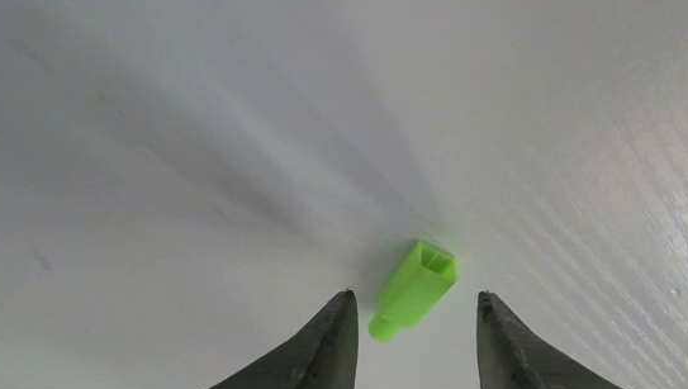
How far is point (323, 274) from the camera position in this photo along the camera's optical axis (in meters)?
0.169

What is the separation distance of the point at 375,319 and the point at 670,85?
0.105 metres

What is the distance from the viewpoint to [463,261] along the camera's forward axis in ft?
0.523

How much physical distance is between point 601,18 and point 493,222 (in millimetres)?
60

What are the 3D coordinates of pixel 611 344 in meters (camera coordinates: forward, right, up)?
(0.172, 0.091, -0.051)

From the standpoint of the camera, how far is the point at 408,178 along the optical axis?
14.5 cm

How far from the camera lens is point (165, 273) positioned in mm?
176

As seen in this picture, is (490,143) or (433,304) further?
(433,304)

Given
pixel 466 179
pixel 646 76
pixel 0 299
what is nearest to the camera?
pixel 646 76

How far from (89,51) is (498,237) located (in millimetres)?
113

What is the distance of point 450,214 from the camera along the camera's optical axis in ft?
0.493

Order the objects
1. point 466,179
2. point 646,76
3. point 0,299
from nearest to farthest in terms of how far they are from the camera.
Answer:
point 646,76, point 466,179, point 0,299

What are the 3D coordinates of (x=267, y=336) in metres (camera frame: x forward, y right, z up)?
(0.188, -0.025, -0.049)

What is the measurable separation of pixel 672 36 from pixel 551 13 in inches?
1.11

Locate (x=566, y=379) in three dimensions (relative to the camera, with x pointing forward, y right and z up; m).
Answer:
(0.079, 0.034, -0.029)

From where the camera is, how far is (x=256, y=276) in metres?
0.173

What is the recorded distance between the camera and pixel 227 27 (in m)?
0.130

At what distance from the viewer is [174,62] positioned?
136mm

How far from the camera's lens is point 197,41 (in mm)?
132

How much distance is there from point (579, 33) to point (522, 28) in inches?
0.51

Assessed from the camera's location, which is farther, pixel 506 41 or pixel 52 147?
pixel 52 147

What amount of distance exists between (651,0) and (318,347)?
101 millimetres

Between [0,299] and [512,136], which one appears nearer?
[512,136]
